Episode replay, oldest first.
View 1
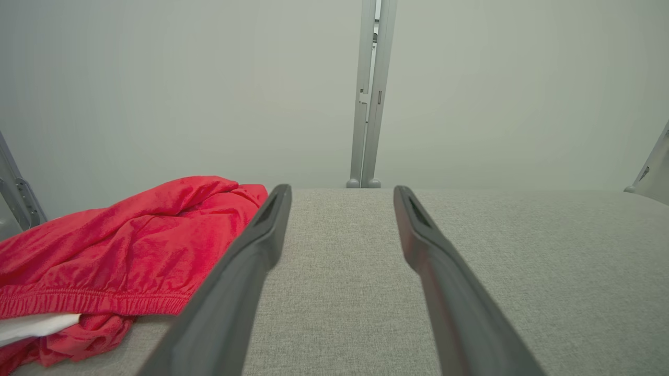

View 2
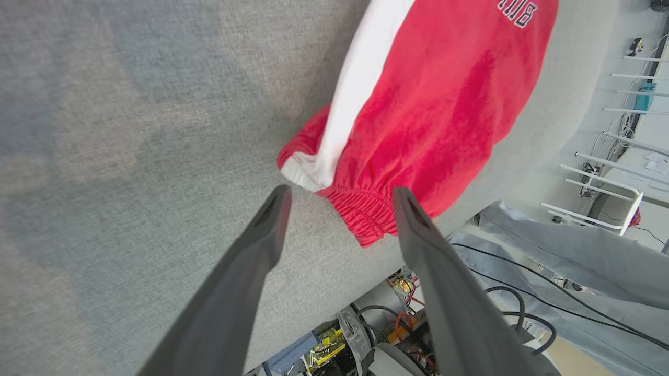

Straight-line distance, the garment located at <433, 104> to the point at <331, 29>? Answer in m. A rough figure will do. Approximately 0.09 m.
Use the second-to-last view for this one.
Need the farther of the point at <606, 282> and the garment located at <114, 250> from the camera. The point at <606, 282>.
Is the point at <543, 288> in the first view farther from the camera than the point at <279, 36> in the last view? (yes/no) Yes.
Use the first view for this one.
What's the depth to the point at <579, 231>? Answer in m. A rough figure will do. Approximately 0.36 m.
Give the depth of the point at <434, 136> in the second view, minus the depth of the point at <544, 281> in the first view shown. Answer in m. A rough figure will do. -0.08 m.
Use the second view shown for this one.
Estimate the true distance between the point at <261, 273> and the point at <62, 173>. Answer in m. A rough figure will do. Approximately 0.11 m.
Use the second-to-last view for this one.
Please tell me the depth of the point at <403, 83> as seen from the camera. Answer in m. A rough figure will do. Approximately 0.67 m.
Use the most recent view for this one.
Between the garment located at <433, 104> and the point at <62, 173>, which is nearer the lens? The point at <62, 173>.
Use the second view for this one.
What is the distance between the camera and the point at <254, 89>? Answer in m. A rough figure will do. Approximately 0.14 m.
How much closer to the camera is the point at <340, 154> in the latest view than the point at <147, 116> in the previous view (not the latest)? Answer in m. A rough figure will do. 0.53 m.
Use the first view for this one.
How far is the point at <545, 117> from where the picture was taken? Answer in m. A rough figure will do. Approximately 0.73 m.
